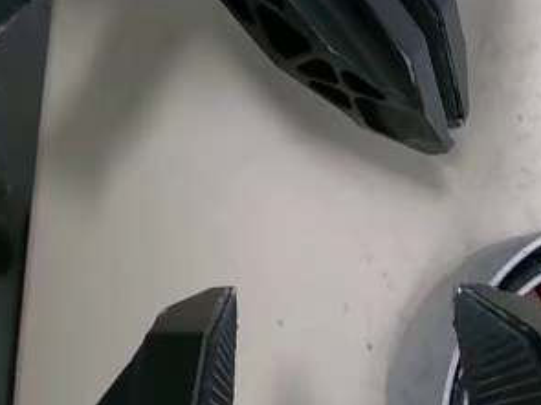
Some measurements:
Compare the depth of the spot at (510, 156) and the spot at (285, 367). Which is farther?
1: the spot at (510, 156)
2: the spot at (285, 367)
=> 1
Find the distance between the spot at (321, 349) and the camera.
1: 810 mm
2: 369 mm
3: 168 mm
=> 3
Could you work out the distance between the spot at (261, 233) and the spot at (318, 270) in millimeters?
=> 16 mm
